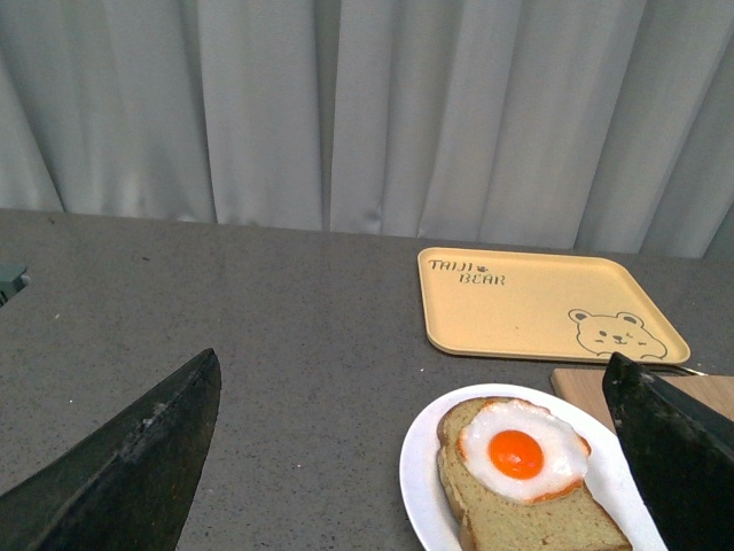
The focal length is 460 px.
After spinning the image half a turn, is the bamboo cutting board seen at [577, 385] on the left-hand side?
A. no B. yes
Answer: B
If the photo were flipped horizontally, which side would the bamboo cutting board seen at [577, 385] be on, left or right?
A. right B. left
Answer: B
